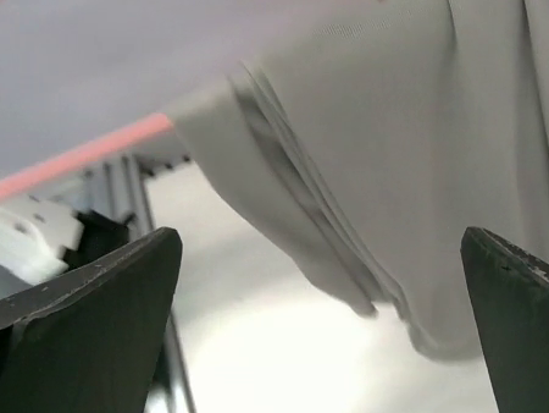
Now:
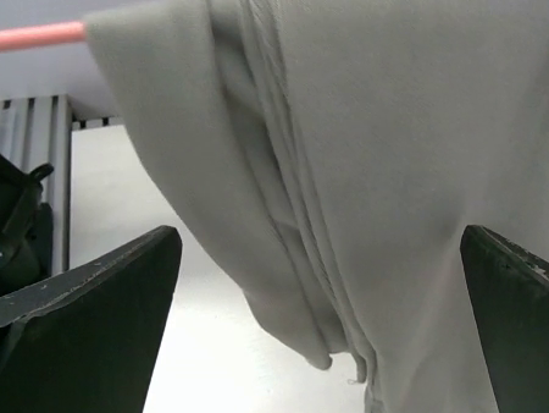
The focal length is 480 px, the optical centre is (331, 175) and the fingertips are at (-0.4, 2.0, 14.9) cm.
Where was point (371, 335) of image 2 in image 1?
[392, 272]
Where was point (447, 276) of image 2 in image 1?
[432, 216]
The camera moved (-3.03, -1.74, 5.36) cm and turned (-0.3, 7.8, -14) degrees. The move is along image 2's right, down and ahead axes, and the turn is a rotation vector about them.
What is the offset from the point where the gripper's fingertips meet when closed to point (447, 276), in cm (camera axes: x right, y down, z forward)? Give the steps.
Same point in image 1: (432, 216)
Lens distortion: small
Corrected for the turn = (432, 216) rotated by (0.3, -7.8, 14) degrees = (354, 228)
Parallax in x = 354 − 447 = -93 px
Pixels from centre = 354 − 331 = 23 px
Depth = (focal length × move right − pixels from centre × move ahead) / parallax = (480 × (-3.03) − 23 × 5.36) / (-93) = (-1454.4 − 123.28) / (-93) = -1577.68 / (-93) = 17.0 cm
Right of the camera = (x − centre x) × depth / focal length = (447 − 331) × 17.0 / 480 = 4.1 cm
Down from the camera = (y − centre y) × depth / focal length = (276 − 175) × 17.0 / 480 = 3.6 cm
Offset = (right, down, depth) − fingertips = (4.1, 3.6, 17.0) − (-0.4, 2.0, 14.9) = (4.5, 1.6, 2.1) cm
Would the fingertips close on that exact spot? no
